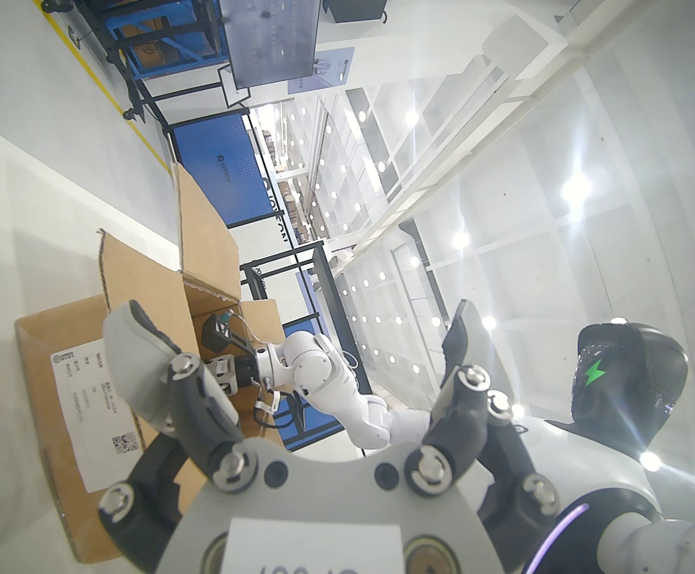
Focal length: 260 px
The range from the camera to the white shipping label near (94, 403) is 0.20 m.
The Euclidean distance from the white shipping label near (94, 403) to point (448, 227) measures 6.24 m.
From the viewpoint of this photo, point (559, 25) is 2.67 m away.
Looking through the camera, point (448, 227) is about 5.61 m away.
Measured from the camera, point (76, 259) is 0.32 m away.
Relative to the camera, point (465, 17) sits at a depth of 2.86 m.
